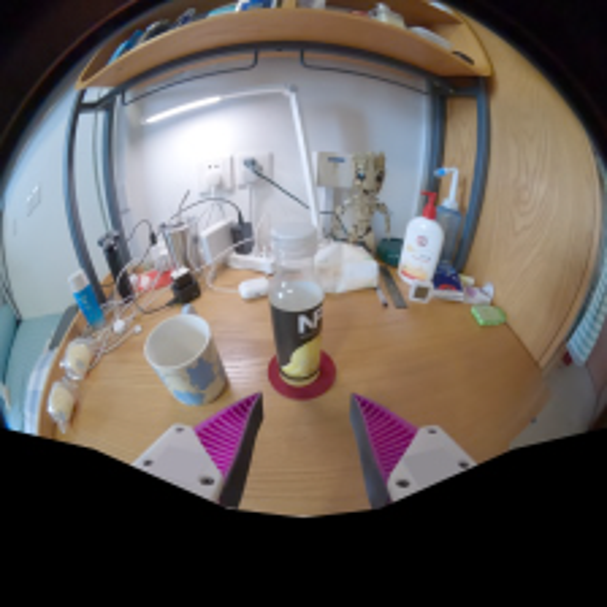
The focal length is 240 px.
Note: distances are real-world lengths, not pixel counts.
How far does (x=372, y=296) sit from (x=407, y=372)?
19.4 cm

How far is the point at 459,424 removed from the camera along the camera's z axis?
238 mm

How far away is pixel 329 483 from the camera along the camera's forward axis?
0.666 feet

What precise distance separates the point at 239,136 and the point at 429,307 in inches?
24.94

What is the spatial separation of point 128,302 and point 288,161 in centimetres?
56.9

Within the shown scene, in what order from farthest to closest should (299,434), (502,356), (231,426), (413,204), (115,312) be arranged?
1. (413,204)
2. (115,312)
3. (502,356)
4. (299,434)
5. (231,426)

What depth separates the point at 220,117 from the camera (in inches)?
18.04

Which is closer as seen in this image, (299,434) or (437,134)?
(299,434)

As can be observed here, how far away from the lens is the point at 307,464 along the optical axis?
223mm

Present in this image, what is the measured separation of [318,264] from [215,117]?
503 mm

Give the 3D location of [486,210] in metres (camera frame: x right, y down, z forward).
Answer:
(0.445, -0.226, 0.414)

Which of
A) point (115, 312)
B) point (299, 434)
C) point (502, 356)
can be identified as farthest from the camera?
point (115, 312)

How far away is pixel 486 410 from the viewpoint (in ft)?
0.80

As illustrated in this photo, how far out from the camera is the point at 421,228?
0.43m

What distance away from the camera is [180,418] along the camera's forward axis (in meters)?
0.26

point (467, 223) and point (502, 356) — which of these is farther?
point (467, 223)

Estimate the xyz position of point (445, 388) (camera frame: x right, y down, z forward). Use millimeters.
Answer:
(209, 129, 289)

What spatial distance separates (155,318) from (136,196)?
1.416 ft

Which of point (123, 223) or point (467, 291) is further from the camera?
point (123, 223)

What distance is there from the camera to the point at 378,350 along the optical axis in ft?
1.18

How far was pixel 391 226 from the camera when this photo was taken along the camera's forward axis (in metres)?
0.70

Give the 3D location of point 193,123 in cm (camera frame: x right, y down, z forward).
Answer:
(-30.7, -49.4, 45.0)

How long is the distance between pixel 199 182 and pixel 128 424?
0.62m
